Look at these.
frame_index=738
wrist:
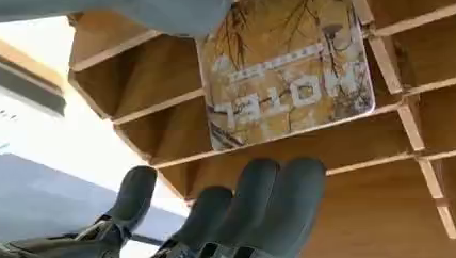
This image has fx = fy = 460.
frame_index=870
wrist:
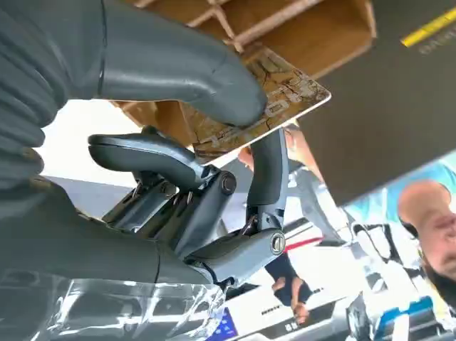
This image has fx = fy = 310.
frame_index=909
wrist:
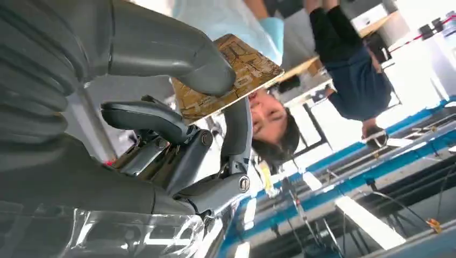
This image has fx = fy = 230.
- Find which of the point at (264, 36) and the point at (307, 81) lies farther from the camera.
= point at (307, 81)
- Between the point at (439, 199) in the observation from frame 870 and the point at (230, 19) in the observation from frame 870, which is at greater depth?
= point at (439, 199) in the observation from frame 870
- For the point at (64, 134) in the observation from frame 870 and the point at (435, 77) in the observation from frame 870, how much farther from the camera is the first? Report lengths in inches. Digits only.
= 5.6
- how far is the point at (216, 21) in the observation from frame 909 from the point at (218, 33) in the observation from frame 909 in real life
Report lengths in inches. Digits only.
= 1.5
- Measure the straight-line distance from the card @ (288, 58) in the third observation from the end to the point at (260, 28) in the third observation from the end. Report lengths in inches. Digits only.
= 0.5
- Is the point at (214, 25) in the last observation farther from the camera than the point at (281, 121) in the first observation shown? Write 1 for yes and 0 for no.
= 1
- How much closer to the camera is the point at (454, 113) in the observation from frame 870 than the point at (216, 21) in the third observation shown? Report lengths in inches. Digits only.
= 21.0
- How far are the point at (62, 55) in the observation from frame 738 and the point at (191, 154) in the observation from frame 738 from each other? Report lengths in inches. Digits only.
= 6.2
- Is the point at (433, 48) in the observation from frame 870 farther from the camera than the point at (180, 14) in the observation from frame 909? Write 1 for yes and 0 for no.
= 0
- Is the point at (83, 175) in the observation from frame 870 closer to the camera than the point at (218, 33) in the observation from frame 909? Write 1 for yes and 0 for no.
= 1
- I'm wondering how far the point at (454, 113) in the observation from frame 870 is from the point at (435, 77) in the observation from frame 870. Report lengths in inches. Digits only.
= 1.8
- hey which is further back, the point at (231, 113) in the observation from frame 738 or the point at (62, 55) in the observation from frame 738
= point at (62, 55) in the observation from frame 738
